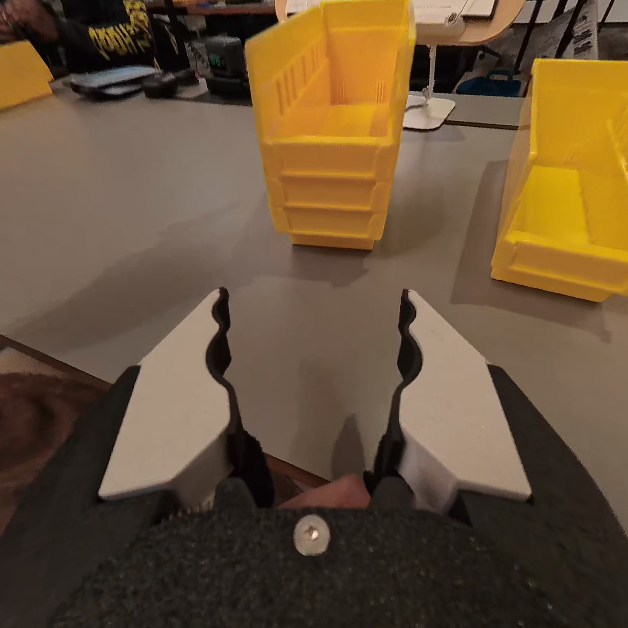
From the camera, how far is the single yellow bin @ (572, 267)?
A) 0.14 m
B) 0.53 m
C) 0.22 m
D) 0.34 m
C
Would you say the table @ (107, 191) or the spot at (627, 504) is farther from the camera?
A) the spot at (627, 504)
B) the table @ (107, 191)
B
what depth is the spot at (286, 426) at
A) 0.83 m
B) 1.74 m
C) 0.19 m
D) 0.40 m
C
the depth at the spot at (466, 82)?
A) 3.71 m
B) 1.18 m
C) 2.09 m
C
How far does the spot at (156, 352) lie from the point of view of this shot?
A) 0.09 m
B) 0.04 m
A
